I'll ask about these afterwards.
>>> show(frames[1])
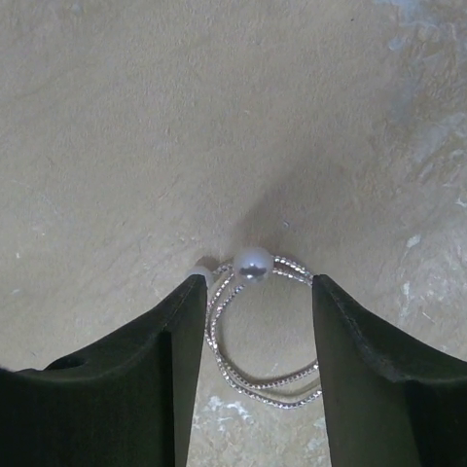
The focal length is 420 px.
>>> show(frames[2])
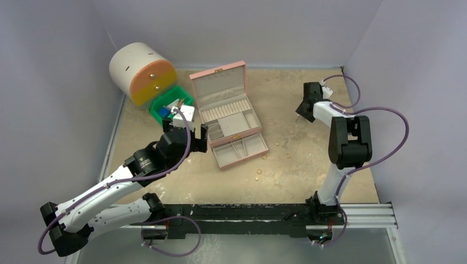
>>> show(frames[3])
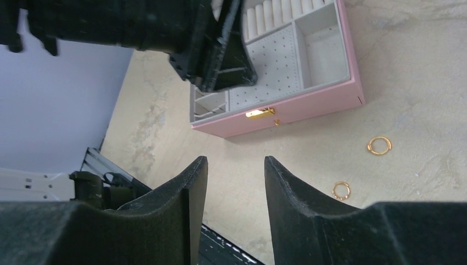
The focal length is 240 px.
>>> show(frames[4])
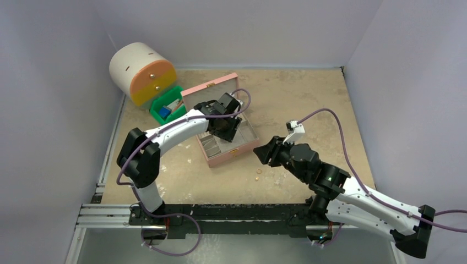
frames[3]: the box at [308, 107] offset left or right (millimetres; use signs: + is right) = +89
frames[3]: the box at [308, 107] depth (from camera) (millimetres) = 297
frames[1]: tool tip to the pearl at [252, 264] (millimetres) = 22
